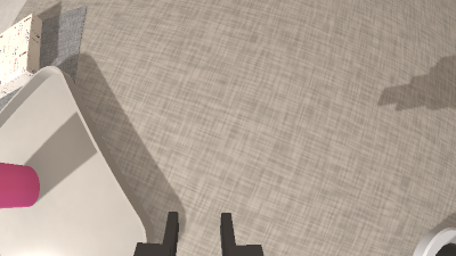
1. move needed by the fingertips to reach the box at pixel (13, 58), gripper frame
0.282 m to the left; 0.099 m up; 0.213 m forward
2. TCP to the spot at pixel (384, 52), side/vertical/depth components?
0.226 m to the right; 0.102 m up; 0.161 m forward
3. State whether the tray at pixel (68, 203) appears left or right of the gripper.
Left
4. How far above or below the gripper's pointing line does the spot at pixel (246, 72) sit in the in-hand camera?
0.063 m up
